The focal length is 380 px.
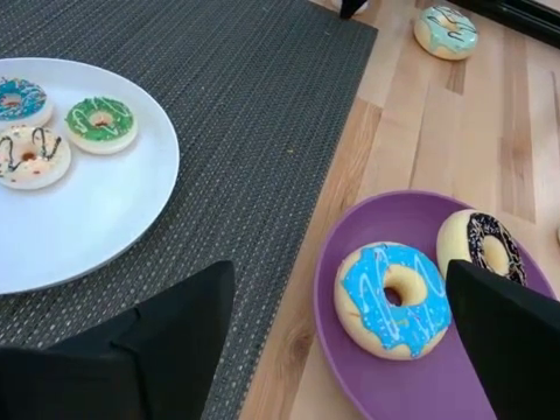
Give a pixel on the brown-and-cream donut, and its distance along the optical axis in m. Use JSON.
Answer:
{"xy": [484, 246], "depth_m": 0.263}

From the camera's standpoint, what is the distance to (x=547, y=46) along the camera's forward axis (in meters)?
0.541

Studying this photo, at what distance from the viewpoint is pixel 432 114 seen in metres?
0.403

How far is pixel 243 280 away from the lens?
0.268 metres

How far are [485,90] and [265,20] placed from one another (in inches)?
11.00

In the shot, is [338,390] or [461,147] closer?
[338,390]

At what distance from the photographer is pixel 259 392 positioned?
23.2 centimetres

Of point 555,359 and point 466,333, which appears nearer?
point 555,359

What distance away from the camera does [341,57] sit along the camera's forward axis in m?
0.426

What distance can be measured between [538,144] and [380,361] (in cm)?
33.5

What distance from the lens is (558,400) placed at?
61 mm

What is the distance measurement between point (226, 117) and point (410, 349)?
9.58 inches

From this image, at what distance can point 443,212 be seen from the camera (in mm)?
305

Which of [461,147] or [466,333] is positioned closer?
[466,333]

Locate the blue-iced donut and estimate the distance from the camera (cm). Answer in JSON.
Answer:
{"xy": [391, 299], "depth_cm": 26.0}

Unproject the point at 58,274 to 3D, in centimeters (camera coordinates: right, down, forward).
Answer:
(-13.2, 3.9, 23.6)

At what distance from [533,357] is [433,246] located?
0.245m

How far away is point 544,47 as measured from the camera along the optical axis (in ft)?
1.758

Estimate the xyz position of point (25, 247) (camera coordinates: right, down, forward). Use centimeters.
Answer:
(-16.1, 2.4, 25.1)
